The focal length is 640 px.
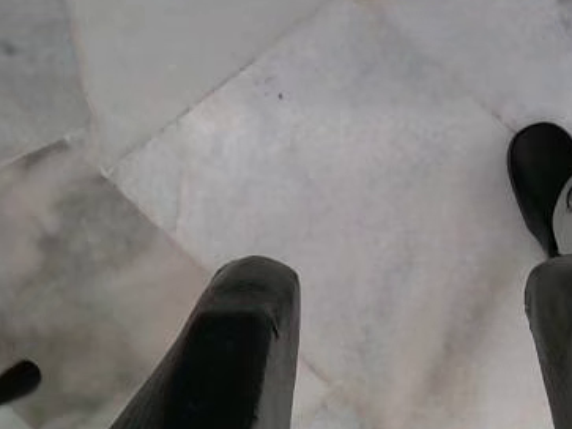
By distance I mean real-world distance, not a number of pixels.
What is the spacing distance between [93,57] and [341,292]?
1.141 ft

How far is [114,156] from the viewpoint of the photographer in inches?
27.34

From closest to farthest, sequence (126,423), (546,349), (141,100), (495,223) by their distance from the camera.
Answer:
(126,423) → (546,349) → (495,223) → (141,100)

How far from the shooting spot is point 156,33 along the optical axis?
66.6 centimetres

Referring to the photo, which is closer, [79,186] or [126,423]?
[126,423]

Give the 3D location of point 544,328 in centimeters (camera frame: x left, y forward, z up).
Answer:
(-3.7, 8.8, -1.7)

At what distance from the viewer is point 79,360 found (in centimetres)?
73.8

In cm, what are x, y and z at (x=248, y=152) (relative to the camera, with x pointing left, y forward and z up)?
(3.5, 65.3, 6.0)

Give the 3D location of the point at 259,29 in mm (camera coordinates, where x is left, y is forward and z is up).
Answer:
(24, 637, 178)

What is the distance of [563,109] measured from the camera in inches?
22.36

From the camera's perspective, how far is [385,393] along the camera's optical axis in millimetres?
640

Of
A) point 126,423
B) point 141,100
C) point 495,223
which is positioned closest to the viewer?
point 126,423

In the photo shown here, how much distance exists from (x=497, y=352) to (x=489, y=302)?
0.051 meters

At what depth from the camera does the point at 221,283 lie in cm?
8.9

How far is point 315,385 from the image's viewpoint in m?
0.661

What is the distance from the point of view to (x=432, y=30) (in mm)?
593

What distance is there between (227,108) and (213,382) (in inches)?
23.73

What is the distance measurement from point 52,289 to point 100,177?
140 mm

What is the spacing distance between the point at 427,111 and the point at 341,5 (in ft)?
0.425

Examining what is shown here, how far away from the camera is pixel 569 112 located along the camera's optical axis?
56.7 centimetres

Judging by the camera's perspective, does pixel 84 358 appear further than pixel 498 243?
Yes

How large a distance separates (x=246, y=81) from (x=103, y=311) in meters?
0.294

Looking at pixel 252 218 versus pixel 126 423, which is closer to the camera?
pixel 126 423
